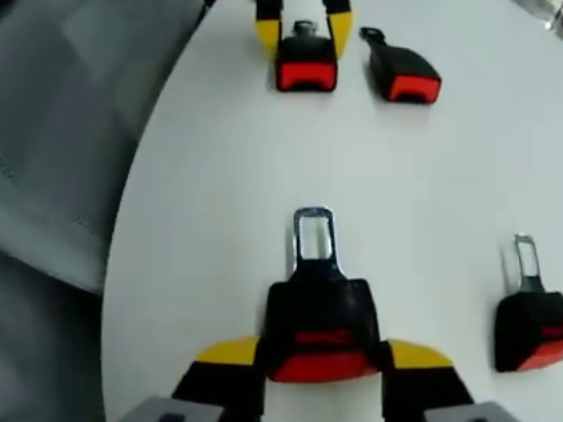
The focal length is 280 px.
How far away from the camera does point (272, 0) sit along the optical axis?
7.58 inches

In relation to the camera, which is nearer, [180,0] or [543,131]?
[543,131]

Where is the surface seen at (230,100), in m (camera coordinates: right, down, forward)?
(-0.044, -0.092, 0.221)

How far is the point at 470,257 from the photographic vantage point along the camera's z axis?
144mm

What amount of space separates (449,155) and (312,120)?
4.30 inches

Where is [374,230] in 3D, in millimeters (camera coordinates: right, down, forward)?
(54, 12, 157)

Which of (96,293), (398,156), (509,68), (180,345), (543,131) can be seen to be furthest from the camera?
(509,68)

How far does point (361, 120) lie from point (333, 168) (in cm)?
5.5

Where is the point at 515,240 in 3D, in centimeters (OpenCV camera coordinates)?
(15.9, 1.9, 14.3)

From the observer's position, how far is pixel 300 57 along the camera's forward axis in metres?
0.20

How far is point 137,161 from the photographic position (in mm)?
193

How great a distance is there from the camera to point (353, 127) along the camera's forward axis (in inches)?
7.86

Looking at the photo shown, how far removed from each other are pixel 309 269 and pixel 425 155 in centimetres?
12.5

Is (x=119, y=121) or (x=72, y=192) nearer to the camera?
(x=72, y=192)

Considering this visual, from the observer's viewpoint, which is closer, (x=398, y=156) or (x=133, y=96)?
(x=398, y=156)

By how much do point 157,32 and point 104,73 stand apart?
120 mm

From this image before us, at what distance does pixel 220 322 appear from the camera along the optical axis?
0.14 metres

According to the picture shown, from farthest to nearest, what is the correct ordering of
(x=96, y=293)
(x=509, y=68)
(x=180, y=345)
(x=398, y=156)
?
1. (x=509, y=68)
2. (x=398, y=156)
3. (x=96, y=293)
4. (x=180, y=345)

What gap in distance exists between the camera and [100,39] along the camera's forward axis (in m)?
0.18

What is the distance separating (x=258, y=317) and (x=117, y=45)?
0.27 metres

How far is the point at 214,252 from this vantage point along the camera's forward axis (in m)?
0.15

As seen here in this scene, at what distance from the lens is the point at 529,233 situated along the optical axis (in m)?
0.15

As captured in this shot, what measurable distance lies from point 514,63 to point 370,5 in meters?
0.26
